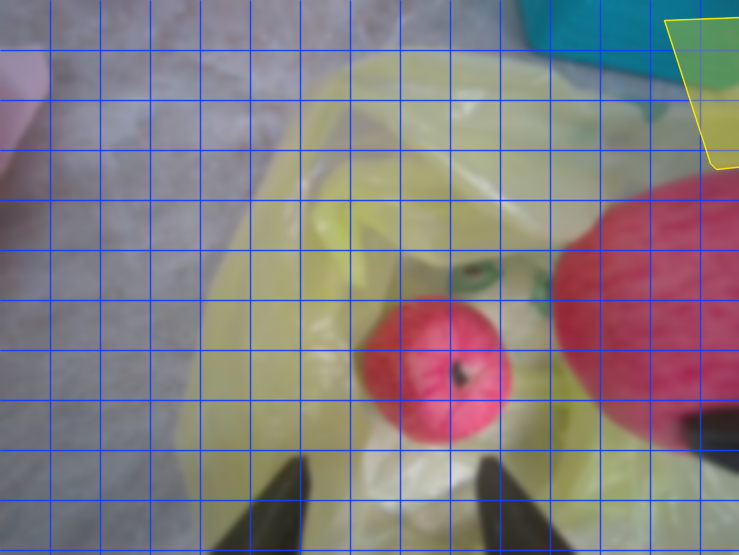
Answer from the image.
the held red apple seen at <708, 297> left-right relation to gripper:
right
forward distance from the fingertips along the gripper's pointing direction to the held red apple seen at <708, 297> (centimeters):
1.4
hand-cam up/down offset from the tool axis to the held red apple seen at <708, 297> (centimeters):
up 4.7
